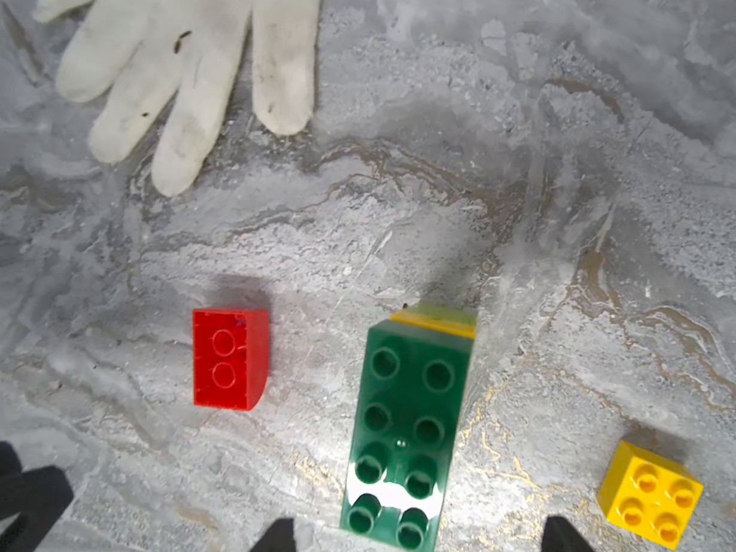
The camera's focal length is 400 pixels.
Query: When the white knitted glove at (188,55) is spotted after the yellow brick at (649,494) during a straight side-to-side glance across the photo, toward which side, right or left, is the glance moving?
Result: left
Query: Which side should I shove the yellow brick at (649,494) from, right or left, so it slides out of the frame across the more distant side edge?
Result: right
Query: In a selfie-style mirrored version of this photo, is the white knitted glove at (188,55) on the left side?
Result: no
